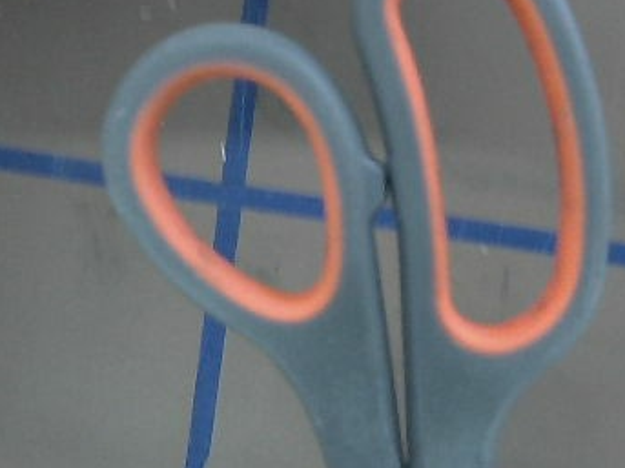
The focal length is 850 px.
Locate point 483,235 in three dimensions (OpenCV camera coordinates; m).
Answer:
(0.072, 0.001, 0.355)

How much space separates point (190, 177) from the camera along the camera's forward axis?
356mm

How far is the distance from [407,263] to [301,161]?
0.710 ft

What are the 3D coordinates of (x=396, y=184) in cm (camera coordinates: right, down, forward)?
(1.4, -0.8, 13.8)

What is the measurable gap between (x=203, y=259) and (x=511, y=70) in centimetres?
23.6

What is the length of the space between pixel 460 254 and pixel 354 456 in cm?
22.3

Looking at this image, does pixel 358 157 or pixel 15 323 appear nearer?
pixel 358 157

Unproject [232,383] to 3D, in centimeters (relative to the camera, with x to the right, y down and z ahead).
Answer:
(-3.5, 6.5, 37.2)

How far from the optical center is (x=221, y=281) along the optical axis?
0.14 metres

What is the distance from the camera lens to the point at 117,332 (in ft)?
1.21

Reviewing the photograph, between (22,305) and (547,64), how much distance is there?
239 mm

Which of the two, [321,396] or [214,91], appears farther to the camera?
[214,91]

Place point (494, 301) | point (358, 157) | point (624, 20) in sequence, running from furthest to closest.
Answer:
point (494, 301) > point (624, 20) > point (358, 157)

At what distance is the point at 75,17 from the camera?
0.35 m

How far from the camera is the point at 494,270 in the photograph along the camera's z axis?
14.06 inches

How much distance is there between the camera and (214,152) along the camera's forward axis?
354 millimetres

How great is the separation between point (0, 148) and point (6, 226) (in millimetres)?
33

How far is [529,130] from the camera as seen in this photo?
0.34 metres

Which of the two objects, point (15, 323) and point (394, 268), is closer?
point (394, 268)

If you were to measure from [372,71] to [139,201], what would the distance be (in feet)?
0.14

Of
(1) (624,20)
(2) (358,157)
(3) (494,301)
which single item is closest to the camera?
(2) (358,157)

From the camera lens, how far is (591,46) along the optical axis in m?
0.34

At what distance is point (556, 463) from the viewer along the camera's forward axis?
1.219ft
